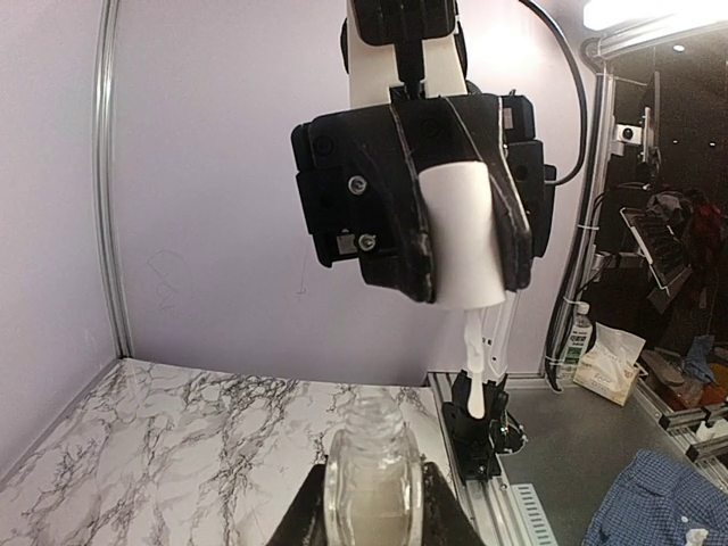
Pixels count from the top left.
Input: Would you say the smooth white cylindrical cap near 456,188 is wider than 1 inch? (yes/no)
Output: No
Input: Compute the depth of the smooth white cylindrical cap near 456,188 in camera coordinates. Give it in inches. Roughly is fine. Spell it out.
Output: Three inches
